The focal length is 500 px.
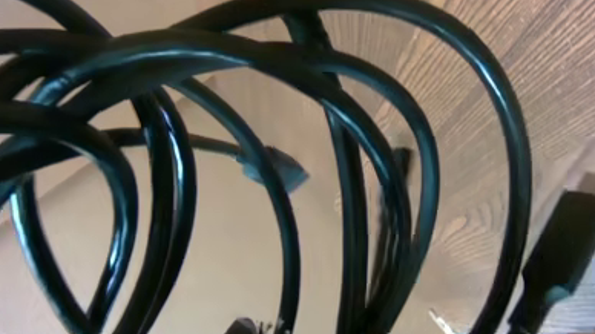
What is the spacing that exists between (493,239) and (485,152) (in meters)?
0.160

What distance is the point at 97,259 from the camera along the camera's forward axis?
3.412 ft

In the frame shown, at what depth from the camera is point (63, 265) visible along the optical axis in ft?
3.401

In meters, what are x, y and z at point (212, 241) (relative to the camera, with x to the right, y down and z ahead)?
(-0.178, 0.157, 1.062)

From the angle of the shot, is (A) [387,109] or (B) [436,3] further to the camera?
(A) [387,109]

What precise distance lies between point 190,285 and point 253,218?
18.9cm

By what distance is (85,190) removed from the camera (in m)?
1.074

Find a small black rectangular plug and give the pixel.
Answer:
(571, 232)

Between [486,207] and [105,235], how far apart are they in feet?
2.616

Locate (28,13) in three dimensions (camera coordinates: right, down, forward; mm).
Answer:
(-329, -189, 620)

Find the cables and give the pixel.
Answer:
(350,176)

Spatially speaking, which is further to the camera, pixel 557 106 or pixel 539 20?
pixel 557 106

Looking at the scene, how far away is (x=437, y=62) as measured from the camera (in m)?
0.439

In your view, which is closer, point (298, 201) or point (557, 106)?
point (557, 106)

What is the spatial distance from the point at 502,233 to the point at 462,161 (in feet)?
0.360

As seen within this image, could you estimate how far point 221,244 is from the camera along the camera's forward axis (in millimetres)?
1061

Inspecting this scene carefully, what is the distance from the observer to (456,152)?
51.9 cm

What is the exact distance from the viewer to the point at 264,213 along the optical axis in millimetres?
1081

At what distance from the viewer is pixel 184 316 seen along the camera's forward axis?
3.351 ft
